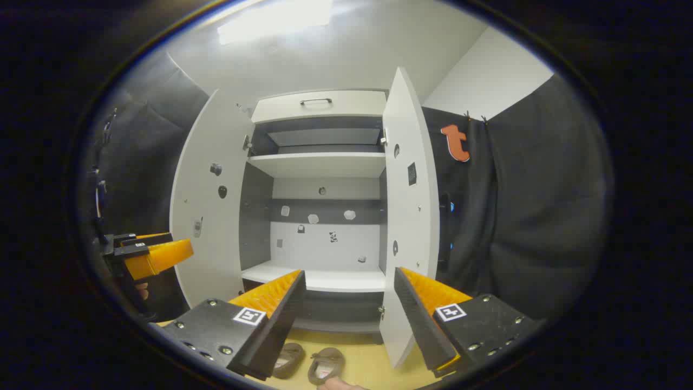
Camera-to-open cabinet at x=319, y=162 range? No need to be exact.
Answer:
Around 57 cm.
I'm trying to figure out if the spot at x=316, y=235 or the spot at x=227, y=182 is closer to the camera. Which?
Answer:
The spot at x=227, y=182.
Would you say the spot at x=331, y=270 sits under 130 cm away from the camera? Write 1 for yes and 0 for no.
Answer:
1
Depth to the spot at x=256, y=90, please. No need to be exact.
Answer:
Around 126 cm.
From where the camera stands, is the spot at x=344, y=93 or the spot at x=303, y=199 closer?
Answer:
The spot at x=344, y=93.
